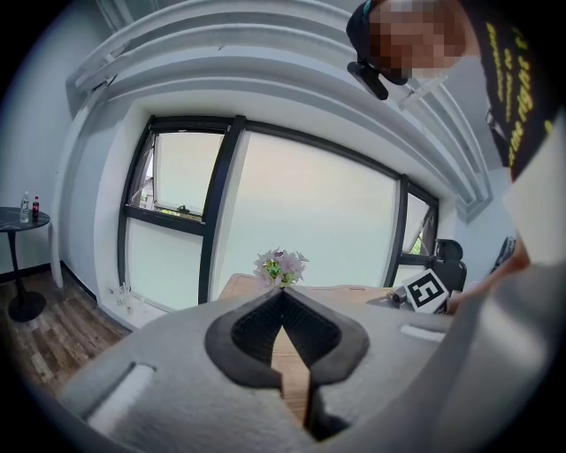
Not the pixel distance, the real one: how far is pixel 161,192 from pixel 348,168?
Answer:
approx. 168.5 cm
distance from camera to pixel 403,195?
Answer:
approx. 108.2 cm
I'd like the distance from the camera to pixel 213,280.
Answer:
approx. 93.5 cm
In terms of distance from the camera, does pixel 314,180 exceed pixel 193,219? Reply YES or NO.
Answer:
YES
